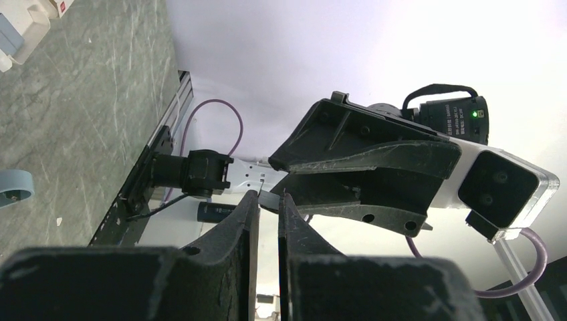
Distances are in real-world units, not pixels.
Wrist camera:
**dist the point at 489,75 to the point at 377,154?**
0.696m

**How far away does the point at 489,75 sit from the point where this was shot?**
0.682m

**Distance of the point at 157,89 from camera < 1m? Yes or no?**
yes

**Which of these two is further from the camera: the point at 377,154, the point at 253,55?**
the point at 253,55

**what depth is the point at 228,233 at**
0.089m

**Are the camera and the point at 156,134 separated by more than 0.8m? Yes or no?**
no

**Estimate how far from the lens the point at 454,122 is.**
0.252m

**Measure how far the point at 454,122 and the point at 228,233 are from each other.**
0.240m

